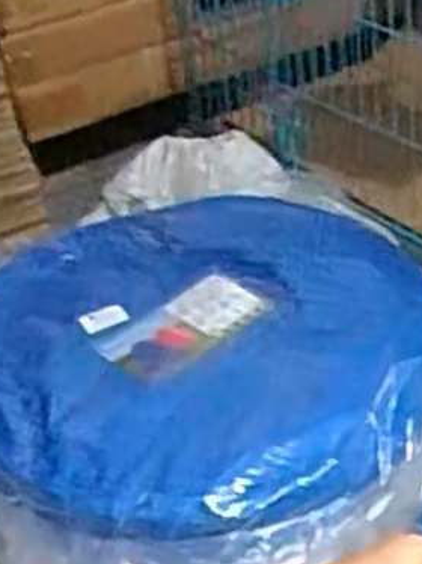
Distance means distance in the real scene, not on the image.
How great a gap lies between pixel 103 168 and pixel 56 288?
561 millimetres

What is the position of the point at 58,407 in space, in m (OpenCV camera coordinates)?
(-0.149, 0.123, 1.104)

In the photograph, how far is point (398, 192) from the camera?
1567 mm

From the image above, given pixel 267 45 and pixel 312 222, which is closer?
pixel 312 222

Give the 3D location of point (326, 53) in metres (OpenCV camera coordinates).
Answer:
(0.183, -0.363, 1.764)

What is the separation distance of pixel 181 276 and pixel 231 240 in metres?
0.080

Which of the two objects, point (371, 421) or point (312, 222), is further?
point (312, 222)

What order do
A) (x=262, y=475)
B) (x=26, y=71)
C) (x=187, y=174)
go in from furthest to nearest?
(x=26, y=71) > (x=187, y=174) > (x=262, y=475)

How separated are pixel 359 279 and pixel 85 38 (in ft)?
2.246

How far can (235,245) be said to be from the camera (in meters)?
1.332

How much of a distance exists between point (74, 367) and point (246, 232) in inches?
11.57

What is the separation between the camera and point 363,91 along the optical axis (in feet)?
5.636

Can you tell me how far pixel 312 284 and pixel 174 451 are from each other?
28.0cm

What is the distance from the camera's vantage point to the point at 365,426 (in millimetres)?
1065

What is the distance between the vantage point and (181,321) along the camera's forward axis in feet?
3.993

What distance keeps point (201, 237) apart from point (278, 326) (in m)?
0.209

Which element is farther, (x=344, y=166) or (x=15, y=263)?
(x=344, y=166)

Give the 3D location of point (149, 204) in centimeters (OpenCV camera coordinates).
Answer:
(-7.9, -10.2, 147.6)

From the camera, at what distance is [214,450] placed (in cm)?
105.9

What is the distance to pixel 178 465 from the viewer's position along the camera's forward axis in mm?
1053

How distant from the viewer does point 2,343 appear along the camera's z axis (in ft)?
3.908

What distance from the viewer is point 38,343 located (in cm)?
121.1

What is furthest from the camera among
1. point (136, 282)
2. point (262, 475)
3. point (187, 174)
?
point (187, 174)
